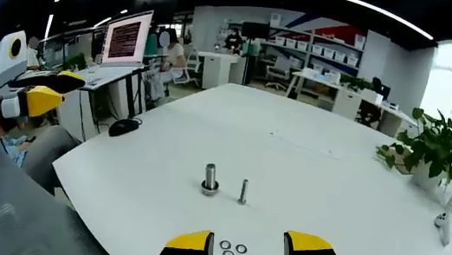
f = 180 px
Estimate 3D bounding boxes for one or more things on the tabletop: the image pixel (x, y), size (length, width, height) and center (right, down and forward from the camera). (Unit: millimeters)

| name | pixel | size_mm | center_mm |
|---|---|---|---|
| large silver bolt | [209, 186] | [31, 19, 66] | [-29, 106, 346] |

